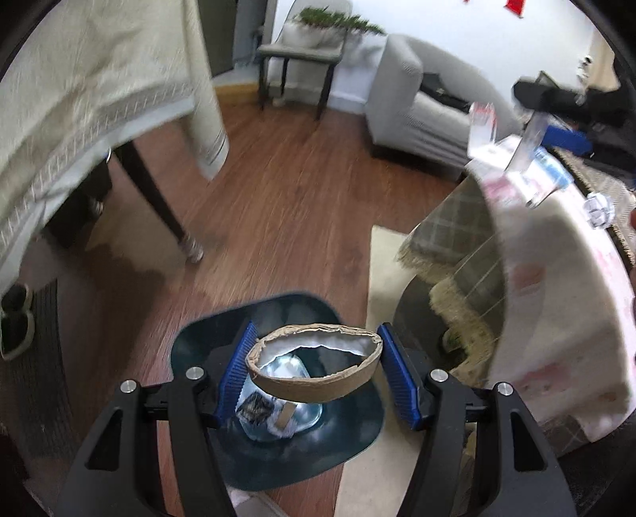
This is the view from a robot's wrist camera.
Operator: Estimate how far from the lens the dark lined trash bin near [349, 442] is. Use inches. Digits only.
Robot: 10.2
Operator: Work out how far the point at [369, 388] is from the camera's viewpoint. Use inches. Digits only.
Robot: 10.8
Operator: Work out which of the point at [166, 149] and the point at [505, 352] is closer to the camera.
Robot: point at [505, 352]
